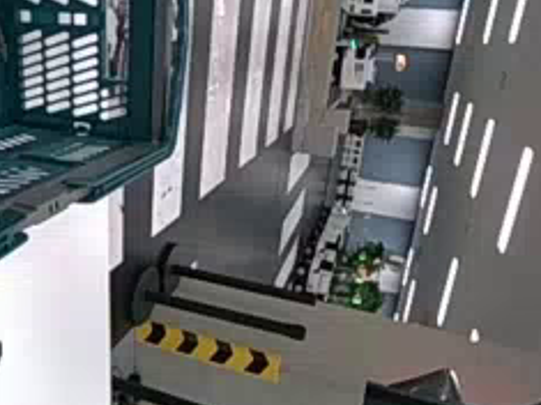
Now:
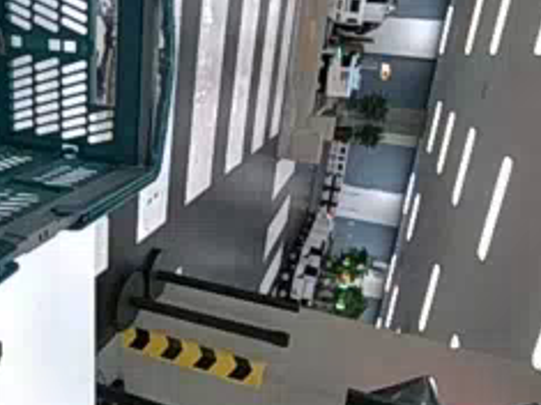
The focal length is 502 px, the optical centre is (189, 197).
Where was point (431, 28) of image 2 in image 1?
[448, 18]
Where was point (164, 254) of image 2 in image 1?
[179, 248]
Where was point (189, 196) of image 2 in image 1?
[204, 190]
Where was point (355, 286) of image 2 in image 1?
[372, 280]
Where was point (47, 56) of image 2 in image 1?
[57, 30]
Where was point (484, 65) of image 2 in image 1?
[503, 54]
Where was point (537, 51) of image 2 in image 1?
out of view
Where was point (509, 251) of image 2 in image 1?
[531, 243]
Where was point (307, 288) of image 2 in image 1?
[323, 283]
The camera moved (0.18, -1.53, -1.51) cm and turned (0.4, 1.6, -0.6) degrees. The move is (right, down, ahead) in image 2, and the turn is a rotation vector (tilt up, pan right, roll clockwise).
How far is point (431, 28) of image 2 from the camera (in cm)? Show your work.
In image 1: (448, 18)
Lens distortion: small
With the camera's turn undone = (448, 18) rotated by (-0.4, -1.6, 0.6) degrees = (432, 27)
Disparity in x = 432 - 431 = 1 px, too small to triangulate
Depth by eye ≈ 1281.8 cm
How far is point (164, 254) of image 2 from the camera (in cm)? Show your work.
In image 1: (179, 248)
Lens distortion: small
With the camera's turn undone = (179, 248) rotated by (-0.4, -1.6, 0.6) degrees = (164, 251)
Disparity in y = 251 - 254 = -3 px, too small to triangulate
Depth by eye ≈ 320.0 cm
